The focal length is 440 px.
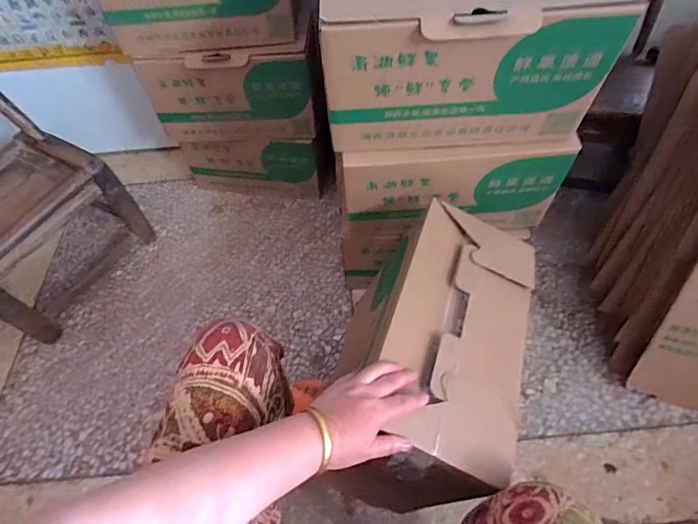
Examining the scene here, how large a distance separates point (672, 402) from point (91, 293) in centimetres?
134.4

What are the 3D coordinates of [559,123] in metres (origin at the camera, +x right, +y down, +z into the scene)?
(0.317, -0.210, 0.668)

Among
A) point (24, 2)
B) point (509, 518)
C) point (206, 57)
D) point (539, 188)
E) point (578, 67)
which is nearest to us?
point (509, 518)

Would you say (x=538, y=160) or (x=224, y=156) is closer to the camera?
(x=538, y=160)

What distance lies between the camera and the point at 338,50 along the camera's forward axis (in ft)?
1.766

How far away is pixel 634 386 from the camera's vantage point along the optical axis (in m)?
0.950

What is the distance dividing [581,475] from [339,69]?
85.7 cm

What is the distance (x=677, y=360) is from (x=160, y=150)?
1523mm

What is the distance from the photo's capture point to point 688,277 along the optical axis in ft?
2.604

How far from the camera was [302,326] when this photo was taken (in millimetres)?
1067

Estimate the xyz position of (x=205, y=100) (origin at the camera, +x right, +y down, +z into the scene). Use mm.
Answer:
(-337, -380, 1002)

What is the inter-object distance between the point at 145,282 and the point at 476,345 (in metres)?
0.886

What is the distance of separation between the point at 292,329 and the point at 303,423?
610 mm

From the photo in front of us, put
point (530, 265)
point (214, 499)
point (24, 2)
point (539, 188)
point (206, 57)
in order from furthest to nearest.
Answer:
point (24, 2), point (206, 57), point (539, 188), point (530, 265), point (214, 499)

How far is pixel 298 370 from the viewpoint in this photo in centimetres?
100.9

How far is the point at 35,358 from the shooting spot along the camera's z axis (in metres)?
1.036

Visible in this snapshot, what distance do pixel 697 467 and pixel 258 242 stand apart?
3.456 ft

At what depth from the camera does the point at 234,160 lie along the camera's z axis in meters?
1.186

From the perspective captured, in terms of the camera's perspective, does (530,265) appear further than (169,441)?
Yes

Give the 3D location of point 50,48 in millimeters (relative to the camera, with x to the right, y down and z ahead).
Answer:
(-791, -565, 1107)

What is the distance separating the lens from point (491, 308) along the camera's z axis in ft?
2.083

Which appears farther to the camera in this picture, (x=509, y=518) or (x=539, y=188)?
(x=539, y=188)

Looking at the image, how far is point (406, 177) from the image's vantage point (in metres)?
0.752
